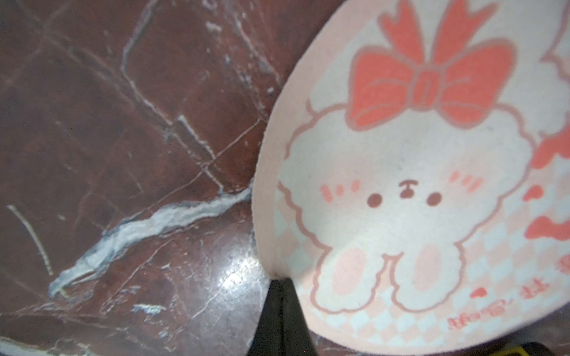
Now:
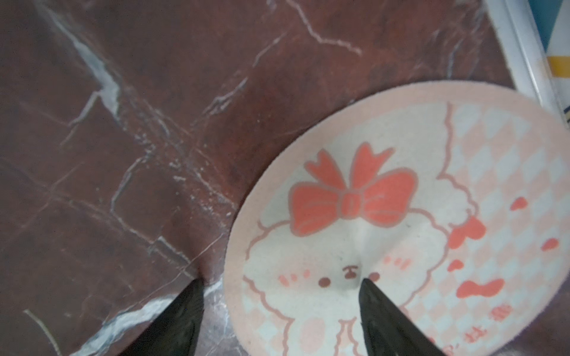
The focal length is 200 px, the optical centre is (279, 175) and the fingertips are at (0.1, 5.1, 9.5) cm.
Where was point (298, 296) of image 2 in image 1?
[340, 218]
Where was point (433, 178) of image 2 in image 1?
[536, 59]
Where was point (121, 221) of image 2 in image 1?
[133, 86]
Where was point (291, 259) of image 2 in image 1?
[339, 163]
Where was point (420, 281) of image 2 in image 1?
[487, 211]
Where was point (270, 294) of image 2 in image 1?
[308, 211]
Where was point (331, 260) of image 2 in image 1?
[388, 170]
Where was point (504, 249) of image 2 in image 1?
out of view
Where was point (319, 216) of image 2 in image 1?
[384, 102]
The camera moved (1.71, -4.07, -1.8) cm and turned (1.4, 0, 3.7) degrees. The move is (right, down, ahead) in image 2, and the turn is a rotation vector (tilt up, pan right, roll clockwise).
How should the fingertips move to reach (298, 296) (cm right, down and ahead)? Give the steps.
Match in image 1: (340, 218)
Lens distortion: small
With the camera's turn undone = (340, 218) rotated by (-1.4, 0, -3.7) degrees = (343, 219)
Parallax in y = 219 - 296 = -77 px
Pixels from centre = 219 - 175 = 44 px
Depth = (focal length · move down - pixels from centre · move ahead) / parallax = (200 · (-4.07) - 44 · (-1.8)) / (-77) = (-814 - (-79.2)) / (-77) = -734.8 / (-77) = 9.5 cm
Right of the camera ≈ 0.9 cm
Down from the camera ≈ 5.4 cm
Offset = (right, down, depth) - fingertips = (0.9, 5.4, 9.5) - (0.1, 5.1, 9.5) = (0.8, 0.3, 0.0) cm
Would closing now pinch that exact spot? yes
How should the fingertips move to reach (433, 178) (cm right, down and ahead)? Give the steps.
Match in image 1: (536, 59)
Lens distortion: small
With the camera's turn undone = (536, 59) rotated by (-1.4, 0, -3.7) degrees = (524, 49)
Parallax in y = 49 - 178 = -129 px
Pixels from centre = 49 - 175 = -126 px
Depth = (focal length · move down - pixels from centre · move ahead) / parallax = (200 · (-4.07) - (-126) · (-1.8)) / (-129) = (-814 - 226.8) / (-129) = -1040.8 / (-129) = 8.1 cm
Right of the camera = (x - centre x) · depth / focal length = (433 - 279) · 8.1 / 200 = 6.2 cm
Down from the camera = (y - centre y) · depth / focal length = (178 - 175) · 8.1 / 200 = 0.1 cm
Offset = (right, down, depth) - fingertips = (6.2, 0.1, 8.1) - (0.1, 5.1, 9.5) = (6.1, -5.0, -1.4) cm
Would closing now pinch that exact spot? no
